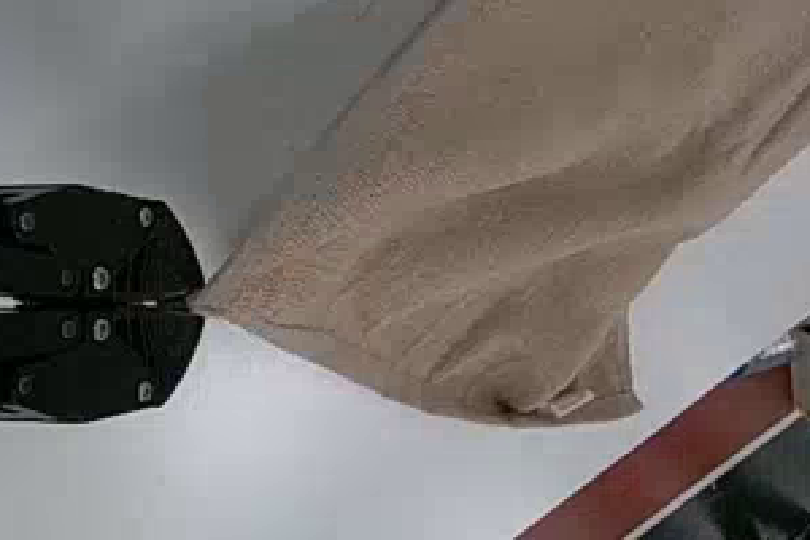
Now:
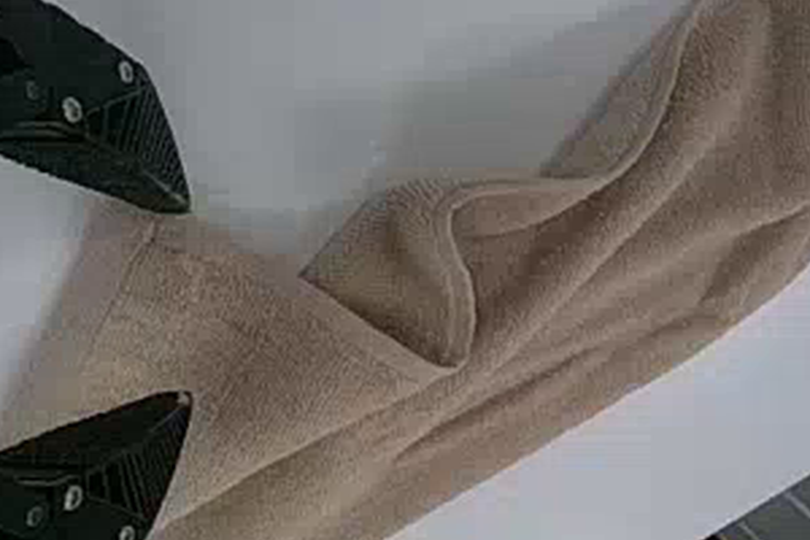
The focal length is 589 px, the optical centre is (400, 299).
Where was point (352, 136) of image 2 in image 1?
out of view
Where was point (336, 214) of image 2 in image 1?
out of view
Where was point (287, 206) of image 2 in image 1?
out of view
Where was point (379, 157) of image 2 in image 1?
out of view
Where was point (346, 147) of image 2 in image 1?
out of view
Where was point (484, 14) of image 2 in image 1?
out of view
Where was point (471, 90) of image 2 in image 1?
out of view
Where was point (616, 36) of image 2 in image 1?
out of view
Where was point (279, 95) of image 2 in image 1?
out of view
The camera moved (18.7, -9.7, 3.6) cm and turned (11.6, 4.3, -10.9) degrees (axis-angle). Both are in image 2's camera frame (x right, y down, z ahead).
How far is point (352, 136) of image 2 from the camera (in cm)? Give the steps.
In image 1: out of view, so can't triangulate
Depth ≈ 22.0 cm
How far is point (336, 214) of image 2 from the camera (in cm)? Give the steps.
In image 1: out of view, so can't triangulate
Depth ≈ 23.2 cm
